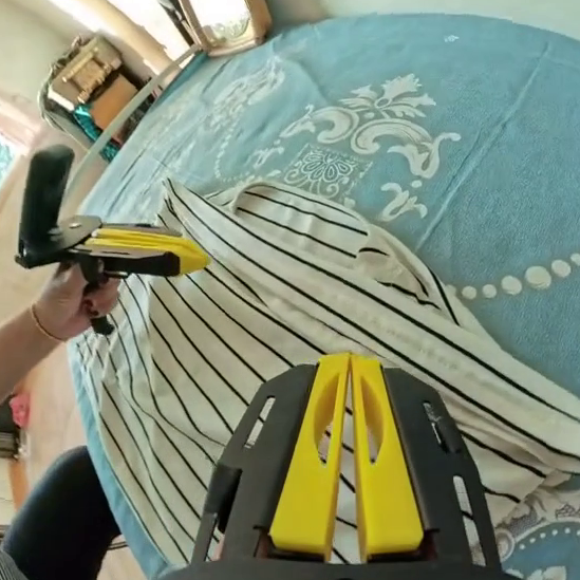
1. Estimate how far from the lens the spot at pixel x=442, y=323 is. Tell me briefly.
19.8 centimetres or so.
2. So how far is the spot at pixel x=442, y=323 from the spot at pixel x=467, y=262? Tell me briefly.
I get 7.1 centimetres.
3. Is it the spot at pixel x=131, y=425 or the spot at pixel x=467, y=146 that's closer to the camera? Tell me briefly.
The spot at pixel x=467, y=146, it seems.
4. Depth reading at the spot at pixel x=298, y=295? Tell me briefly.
About 27.8 centimetres.
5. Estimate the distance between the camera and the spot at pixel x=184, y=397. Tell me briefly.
It's 32.0 centimetres away.
